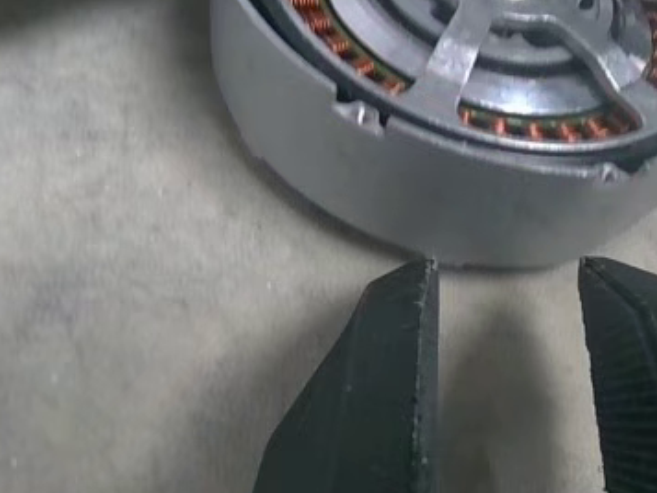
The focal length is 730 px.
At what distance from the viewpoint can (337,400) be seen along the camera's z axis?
0.233 ft

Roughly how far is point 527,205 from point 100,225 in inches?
2.34

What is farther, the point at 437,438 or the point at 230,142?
the point at 230,142

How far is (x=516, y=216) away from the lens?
9.6 cm

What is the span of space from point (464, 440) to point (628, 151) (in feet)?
0.15

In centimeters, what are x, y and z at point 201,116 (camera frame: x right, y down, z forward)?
(-2.0, -2.1, 12.0)

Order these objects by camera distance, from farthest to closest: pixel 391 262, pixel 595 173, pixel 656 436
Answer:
pixel 391 262 > pixel 595 173 > pixel 656 436

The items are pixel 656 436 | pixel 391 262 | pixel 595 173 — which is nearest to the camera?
pixel 656 436

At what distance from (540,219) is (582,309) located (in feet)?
0.05

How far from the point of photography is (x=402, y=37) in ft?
0.33

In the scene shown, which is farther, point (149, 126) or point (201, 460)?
point (149, 126)

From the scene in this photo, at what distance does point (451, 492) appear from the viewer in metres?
0.09

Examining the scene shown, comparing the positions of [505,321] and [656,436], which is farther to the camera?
[505,321]

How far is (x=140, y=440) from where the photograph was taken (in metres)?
0.09

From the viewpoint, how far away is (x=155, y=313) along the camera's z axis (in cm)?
10.0

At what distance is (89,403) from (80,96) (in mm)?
52

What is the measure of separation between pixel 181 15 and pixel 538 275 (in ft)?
0.25

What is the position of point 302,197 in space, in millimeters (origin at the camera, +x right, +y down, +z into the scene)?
(-4, -8, 114)

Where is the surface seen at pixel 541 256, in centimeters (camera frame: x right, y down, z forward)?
(3.2, 0.2, 10.5)

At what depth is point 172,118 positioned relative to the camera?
0.392ft

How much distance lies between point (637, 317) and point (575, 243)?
0.089 ft

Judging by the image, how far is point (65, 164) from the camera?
11.2cm

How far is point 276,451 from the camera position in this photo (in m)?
0.07
